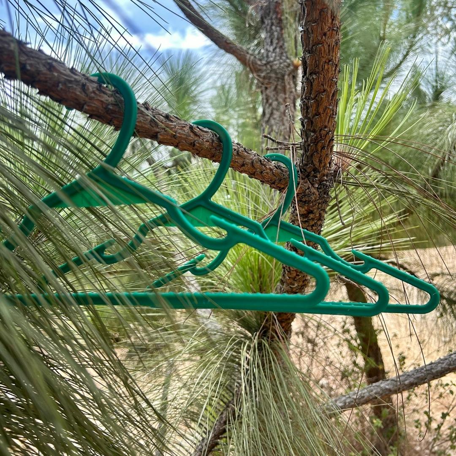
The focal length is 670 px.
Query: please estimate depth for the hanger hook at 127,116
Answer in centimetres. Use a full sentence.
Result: From the viewpoint of this photo, the hanger hook at 127,116 is 62.3 cm away.
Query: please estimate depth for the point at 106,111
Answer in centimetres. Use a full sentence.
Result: From the viewpoint of this photo, the point at 106,111 is 64.7 cm away.
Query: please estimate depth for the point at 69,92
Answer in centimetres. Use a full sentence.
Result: From the viewpoint of this photo, the point at 69,92 is 62.1 cm away.
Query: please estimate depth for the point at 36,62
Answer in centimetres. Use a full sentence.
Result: From the viewpoint of this photo, the point at 36,62 is 59.3 cm away.
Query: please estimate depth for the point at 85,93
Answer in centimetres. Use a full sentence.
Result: From the viewpoint of this photo, the point at 85,93 is 62.8 cm away.
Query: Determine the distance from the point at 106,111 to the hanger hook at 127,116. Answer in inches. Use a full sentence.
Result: A straight line from the point at 106,111 to the hanger hook at 127,116 would be 1.4 in long.
